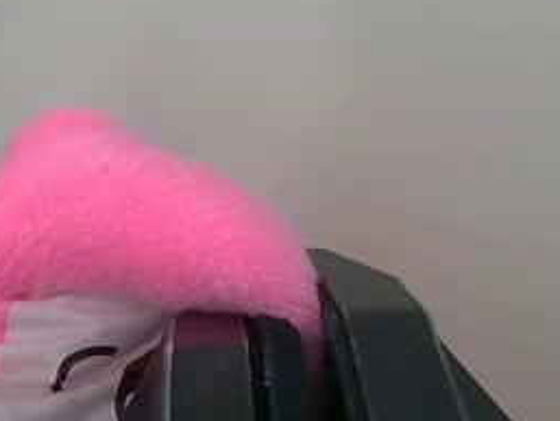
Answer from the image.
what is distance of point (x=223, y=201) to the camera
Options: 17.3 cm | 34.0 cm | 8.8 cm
8.8 cm
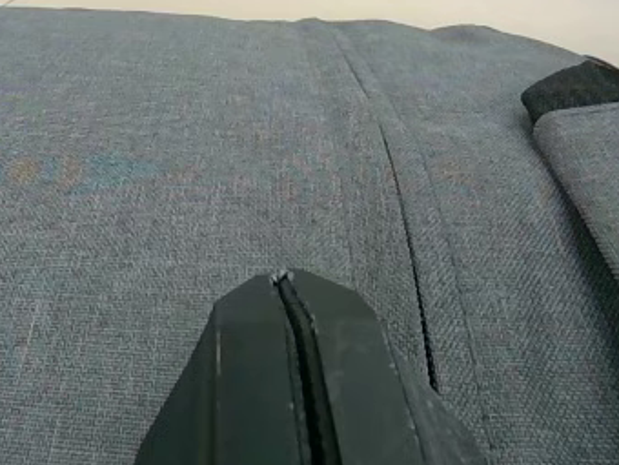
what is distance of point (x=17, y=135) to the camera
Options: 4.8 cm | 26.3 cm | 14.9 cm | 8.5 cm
14.9 cm
